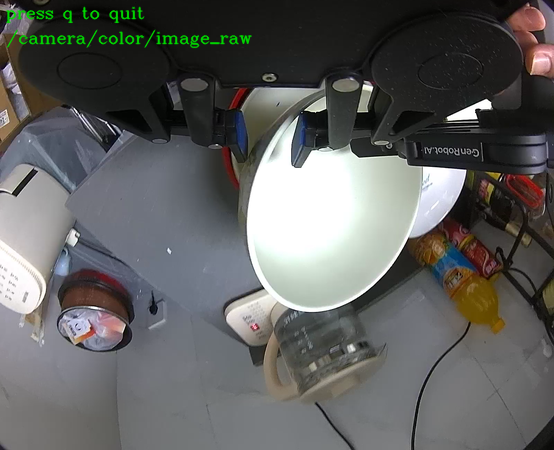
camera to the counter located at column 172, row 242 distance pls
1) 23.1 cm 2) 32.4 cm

2) 32.4 cm

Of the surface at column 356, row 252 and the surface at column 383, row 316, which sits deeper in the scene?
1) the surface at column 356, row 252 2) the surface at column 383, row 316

2) the surface at column 383, row 316

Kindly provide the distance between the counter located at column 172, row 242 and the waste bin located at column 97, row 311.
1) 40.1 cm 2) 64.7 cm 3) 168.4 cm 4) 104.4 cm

1) 40.1 cm

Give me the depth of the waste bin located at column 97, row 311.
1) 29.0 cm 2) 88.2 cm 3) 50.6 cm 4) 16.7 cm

3) 50.6 cm

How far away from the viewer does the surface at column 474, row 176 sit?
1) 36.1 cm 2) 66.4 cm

1) 36.1 cm

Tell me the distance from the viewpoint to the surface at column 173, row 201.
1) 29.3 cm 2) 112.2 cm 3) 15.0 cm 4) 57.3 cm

1) 29.3 cm

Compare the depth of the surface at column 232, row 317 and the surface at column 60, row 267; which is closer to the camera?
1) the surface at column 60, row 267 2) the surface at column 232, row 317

2) the surface at column 232, row 317

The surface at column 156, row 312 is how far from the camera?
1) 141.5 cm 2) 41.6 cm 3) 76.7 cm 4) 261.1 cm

3) 76.7 cm

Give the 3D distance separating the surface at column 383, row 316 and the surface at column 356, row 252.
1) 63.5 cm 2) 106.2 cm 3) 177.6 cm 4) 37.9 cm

4) 37.9 cm

